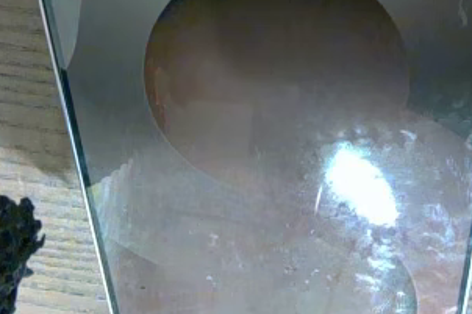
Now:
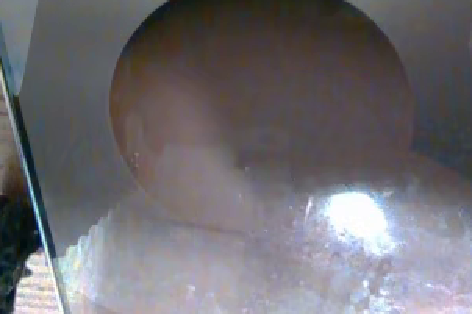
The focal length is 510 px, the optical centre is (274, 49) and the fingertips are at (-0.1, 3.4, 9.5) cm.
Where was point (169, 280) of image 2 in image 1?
[194, 228]
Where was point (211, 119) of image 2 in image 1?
[232, 79]
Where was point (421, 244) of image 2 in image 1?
[417, 195]
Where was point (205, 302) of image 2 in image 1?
[226, 249]
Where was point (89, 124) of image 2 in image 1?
[124, 89]
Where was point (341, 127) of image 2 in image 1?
[346, 91]
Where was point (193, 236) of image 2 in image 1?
[211, 190]
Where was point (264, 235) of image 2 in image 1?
[279, 187]
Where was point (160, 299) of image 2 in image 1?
[185, 245]
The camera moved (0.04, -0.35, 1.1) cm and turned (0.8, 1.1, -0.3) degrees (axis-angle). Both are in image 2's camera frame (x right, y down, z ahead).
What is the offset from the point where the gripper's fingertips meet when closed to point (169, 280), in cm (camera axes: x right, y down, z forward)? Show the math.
Match in image 1: (194, 228)
Lens distortion: small
Corrected for the turn = (194, 228) rotated by (-0.8, -1.1, 0.3) degrees = (183, 236)
Parallax in y = 236 - 280 = -44 px
Pixels from centre = 236 - 49 = 187 px
Depth = (focal length × move down - pixels from centre × move ahead) / parallax = (510 × (-0.35) - 187 × 1.1) / (-44) = (-178.5 - 205.7) / (-44) = -384.2 / (-44) = 8.7 cm
Right of the camera = (x - centre x) × depth / focal length = (169 - 274) × 8.7 / 510 = -1.8 cm
Down from the camera = (y - centre y) × depth / focal length = (280 - 49) × 8.7 / 510 = 3.9 cm
From the fingertips = (right, down, depth) - fingertips = (-1.8, 3.9, 8.7) - (-0.1, 3.4, 9.5) = (-1.7, 0.5, -0.8) cm
Between the fingers? yes
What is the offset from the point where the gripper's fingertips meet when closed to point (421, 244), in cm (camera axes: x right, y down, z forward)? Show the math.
Match in image 1: (417, 195)
Lens distortion: small
Corrected for the turn = (417, 195) rotated by (-0.8, -1.1, 0.3) degrees = (406, 203)
Parallax in y = 203 - 244 = -41 px
Pixels from centre = 203 - 49 = 154 px
Depth = (focal length × move down - pixels from centre × move ahead) / parallax = (510 × (-0.35) - 154 × 1.1) / (-41) = (-178.5 - 169.4) / (-41) = -347.9 / (-41) = 8.5 cm
Right of the camera = (x - centre x) × depth / focal length = (421 - 274) × 8.5 / 510 = 2.5 cm
Down from the camera = (y - centre y) × depth / focal length = (244 - 49) × 8.5 / 510 = 3.2 cm
From the fingertips = (right, down, depth) - fingertips = (2.5, 3.2, 8.5) - (-0.1, 3.4, 9.5) = (2.6, -0.2, -1.0) cm
Between the fingers? maybe
